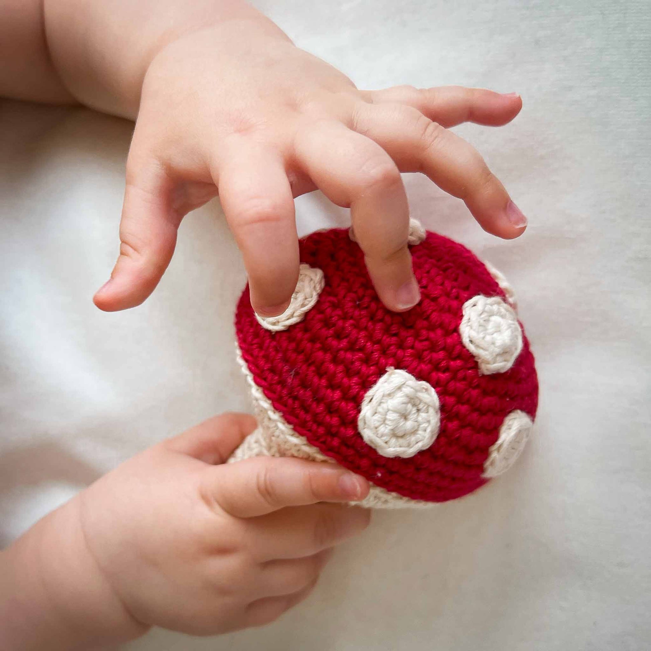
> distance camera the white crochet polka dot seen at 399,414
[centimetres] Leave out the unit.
18.1
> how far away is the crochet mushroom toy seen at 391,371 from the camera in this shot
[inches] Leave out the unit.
7.3
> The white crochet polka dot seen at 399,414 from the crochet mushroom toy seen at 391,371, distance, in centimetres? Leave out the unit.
1.0
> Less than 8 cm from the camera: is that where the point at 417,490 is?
No.
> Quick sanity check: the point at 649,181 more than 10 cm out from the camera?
Yes.
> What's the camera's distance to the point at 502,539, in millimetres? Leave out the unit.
255
